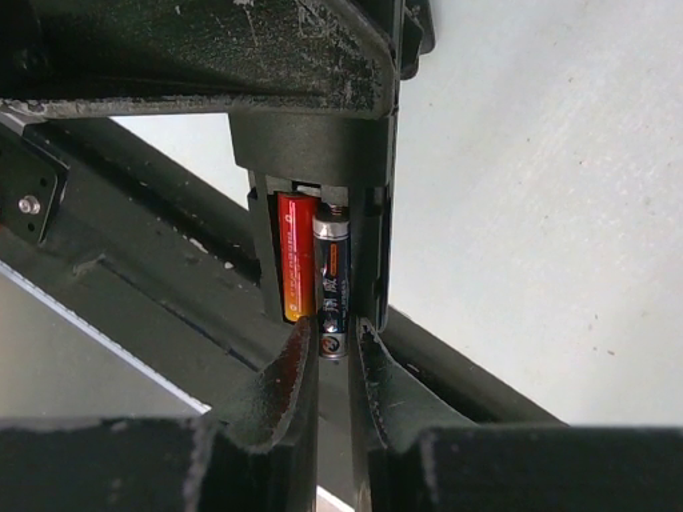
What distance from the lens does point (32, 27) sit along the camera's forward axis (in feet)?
0.340

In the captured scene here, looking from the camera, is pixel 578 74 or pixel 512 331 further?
pixel 512 331

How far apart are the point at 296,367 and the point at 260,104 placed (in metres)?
0.052

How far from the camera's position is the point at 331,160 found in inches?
4.44

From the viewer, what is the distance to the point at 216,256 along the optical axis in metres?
0.356

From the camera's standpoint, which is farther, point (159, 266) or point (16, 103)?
point (159, 266)

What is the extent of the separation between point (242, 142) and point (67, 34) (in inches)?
1.59

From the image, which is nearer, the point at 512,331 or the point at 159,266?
the point at 512,331

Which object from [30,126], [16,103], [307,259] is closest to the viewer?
[16,103]

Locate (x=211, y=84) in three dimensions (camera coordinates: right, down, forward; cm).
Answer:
(-2.6, -3.4, 10.5)

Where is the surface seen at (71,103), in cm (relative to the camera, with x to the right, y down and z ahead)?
(-5.5, -3.1, 10.5)

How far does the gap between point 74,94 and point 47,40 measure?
12mm

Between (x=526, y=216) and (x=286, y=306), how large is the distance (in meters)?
0.189

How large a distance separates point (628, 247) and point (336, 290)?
0.695 feet

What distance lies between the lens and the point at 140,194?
361mm

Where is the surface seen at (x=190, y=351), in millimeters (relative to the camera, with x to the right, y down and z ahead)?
(-113, 71, 387)

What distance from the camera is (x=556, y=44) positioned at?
0.258 metres

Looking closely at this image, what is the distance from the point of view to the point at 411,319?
1.096ft

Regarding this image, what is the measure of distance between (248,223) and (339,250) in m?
0.225

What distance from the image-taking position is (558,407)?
1.069 ft

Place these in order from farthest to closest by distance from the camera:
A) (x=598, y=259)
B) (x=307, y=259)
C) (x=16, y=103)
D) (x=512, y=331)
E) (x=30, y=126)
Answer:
(x=30, y=126), (x=512, y=331), (x=598, y=259), (x=307, y=259), (x=16, y=103)

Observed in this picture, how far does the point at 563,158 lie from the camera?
0.275 metres

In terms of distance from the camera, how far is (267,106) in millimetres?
103
